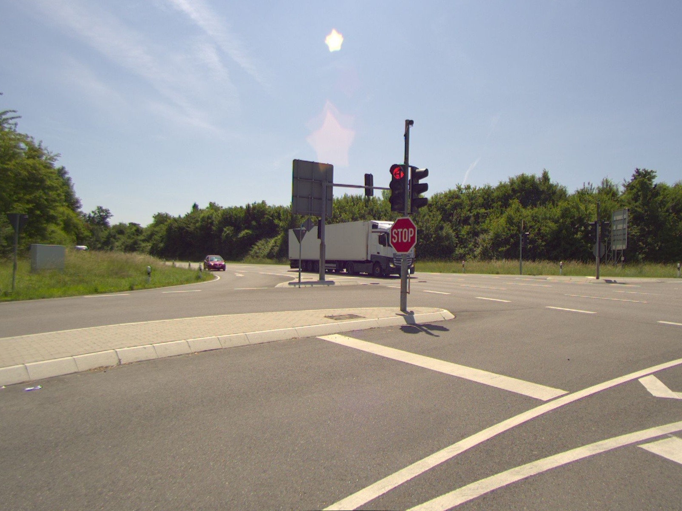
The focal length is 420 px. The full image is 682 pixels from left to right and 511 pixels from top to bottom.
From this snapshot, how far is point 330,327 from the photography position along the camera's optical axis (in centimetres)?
833

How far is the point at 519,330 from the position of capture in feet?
27.2

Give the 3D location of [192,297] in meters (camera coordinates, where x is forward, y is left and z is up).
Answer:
(14.01, 4.89, -1.32)

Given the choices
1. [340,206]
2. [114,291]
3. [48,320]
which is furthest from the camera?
[340,206]

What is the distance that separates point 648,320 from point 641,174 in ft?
168

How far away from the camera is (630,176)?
168 feet

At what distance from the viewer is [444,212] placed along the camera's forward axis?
58264mm

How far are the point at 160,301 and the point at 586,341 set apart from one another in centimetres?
1132

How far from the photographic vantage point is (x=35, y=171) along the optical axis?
25560 mm

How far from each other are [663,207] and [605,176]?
755cm

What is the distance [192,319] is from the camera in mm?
8504

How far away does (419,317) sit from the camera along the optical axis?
32.2 ft

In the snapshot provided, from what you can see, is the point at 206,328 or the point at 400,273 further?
the point at 400,273

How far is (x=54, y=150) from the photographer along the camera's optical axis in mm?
38314

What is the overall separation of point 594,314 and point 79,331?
11493 millimetres

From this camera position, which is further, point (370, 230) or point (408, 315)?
point (370, 230)

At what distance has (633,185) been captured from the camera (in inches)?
1904

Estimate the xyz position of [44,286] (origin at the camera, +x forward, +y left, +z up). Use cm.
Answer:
(1601, 1106, -111)

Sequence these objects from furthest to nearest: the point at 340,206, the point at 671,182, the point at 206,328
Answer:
the point at 340,206 → the point at 671,182 → the point at 206,328

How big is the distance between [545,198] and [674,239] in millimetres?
15300

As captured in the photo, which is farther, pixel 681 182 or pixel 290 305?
pixel 681 182

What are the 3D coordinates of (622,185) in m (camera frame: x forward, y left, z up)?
(53.42, -36.52, 8.81)

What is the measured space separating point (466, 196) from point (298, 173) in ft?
138
